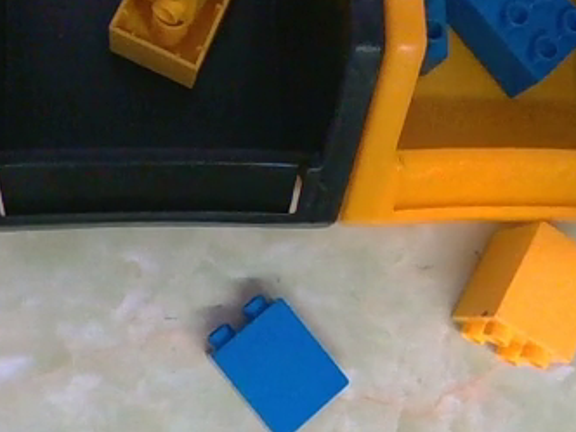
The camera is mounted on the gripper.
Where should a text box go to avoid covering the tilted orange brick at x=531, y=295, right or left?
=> Left.
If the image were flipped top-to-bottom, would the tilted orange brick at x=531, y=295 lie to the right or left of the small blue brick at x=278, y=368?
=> Right.
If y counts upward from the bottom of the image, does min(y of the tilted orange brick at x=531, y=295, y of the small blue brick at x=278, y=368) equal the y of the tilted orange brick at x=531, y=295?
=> No.
